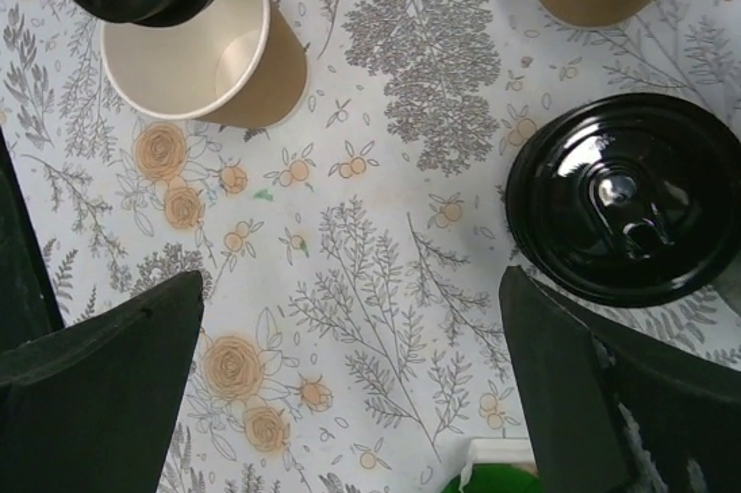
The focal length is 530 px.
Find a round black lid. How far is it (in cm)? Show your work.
Position in the image: (630, 195)
Edges: (586, 107), (680, 296)
Apparent size = √((680 − 586)² + (296 − 107)²) = 211 px
Actual size ≈ 8.7 cm
Distance = focal length × actual size ÷ apparent size = 530 × 8.7 ÷ 211 = 21.9 cm
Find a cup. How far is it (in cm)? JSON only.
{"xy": [230, 66], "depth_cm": 33.3}
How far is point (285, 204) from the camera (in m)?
0.322
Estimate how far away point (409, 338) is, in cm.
29.9
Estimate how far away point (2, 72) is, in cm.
38.5
